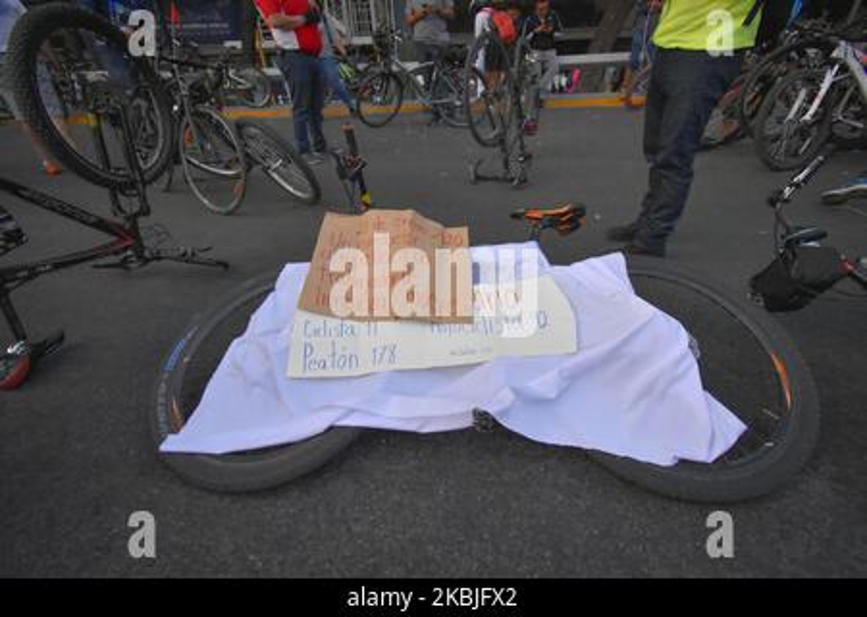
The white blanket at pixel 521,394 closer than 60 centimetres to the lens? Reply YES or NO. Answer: NO.
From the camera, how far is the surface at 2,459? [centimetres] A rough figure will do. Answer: Close to 144 centimetres.
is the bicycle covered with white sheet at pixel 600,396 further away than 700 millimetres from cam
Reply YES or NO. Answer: YES.
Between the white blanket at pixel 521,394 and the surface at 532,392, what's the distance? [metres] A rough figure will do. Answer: About 0.03 metres apart.
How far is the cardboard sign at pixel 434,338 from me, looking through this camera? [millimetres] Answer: Somewhere near 1345 millimetres.
